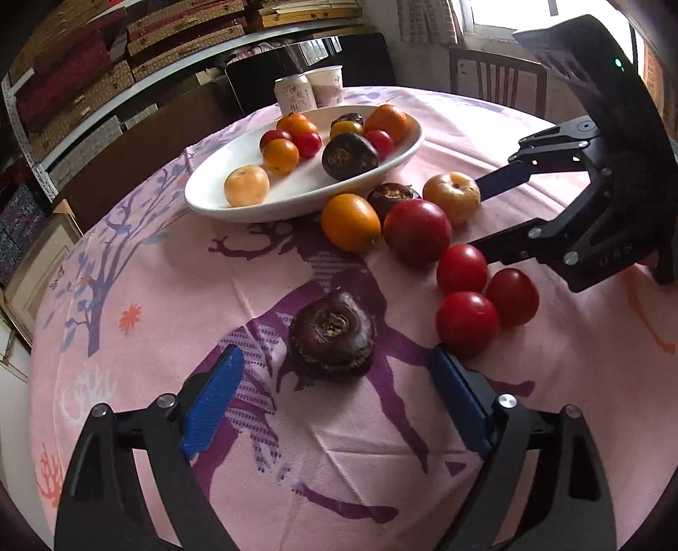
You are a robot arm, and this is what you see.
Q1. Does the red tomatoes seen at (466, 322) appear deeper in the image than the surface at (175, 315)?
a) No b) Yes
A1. a

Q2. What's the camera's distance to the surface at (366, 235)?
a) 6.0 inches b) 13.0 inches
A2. a

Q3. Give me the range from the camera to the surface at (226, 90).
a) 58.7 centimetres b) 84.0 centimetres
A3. b

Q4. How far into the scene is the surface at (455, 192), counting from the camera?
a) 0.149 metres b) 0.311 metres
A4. a

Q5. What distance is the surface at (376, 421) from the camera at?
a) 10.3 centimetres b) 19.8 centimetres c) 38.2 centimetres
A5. a

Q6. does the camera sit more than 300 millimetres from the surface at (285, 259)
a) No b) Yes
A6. a

